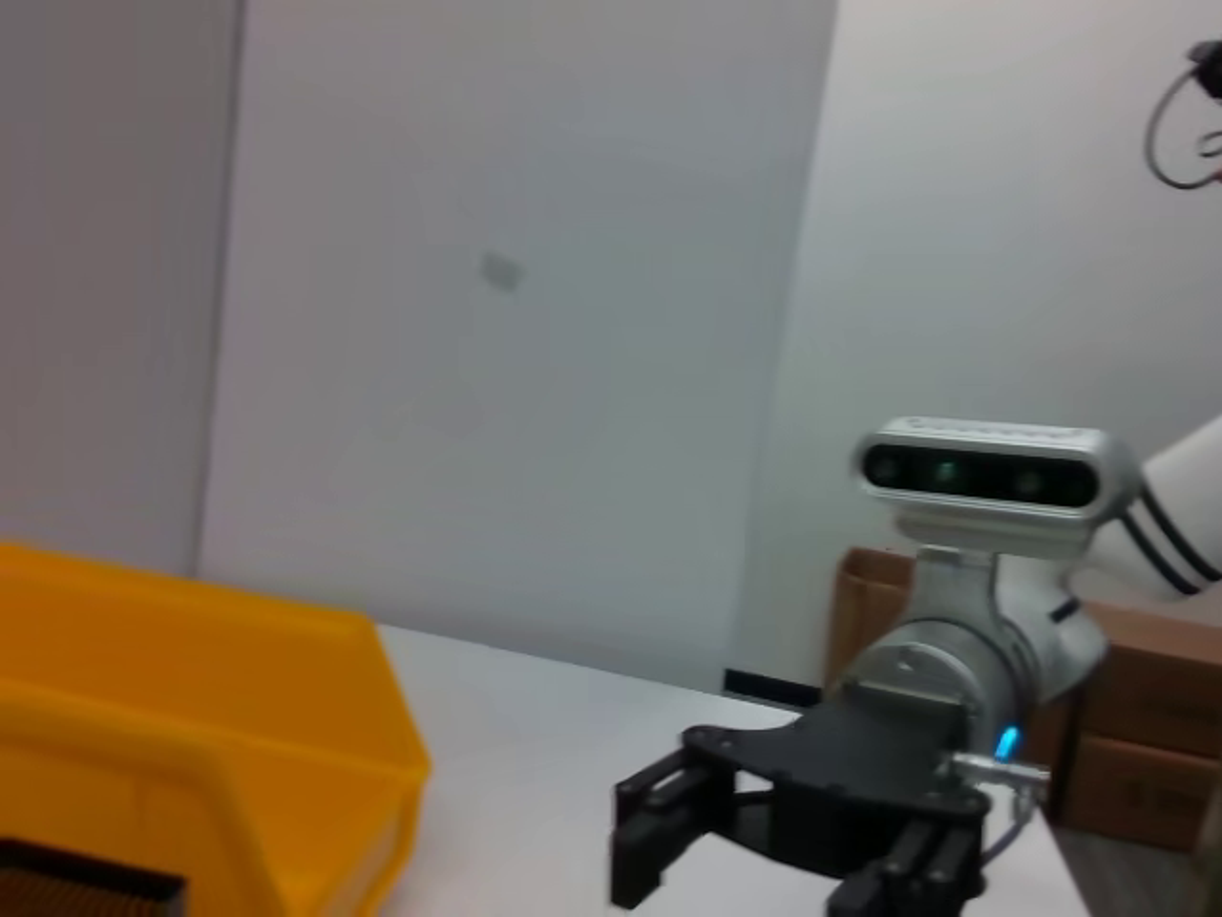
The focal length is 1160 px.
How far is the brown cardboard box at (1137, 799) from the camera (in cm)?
251.7
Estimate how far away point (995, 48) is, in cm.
232.5
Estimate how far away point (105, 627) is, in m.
0.498
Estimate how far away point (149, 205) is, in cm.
72.7
